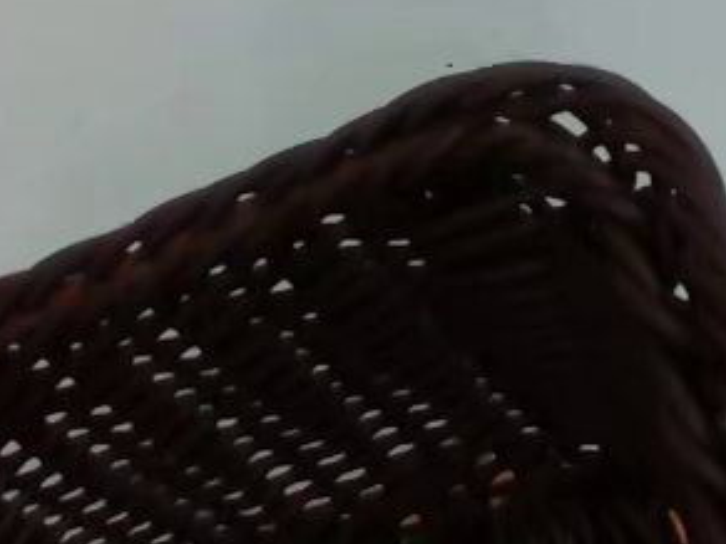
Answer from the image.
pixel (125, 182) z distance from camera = 46.0 centimeters
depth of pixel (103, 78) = 47.6 centimeters
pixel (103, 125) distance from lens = 46.8 centimeters
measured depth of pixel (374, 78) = 49.6 centimeters
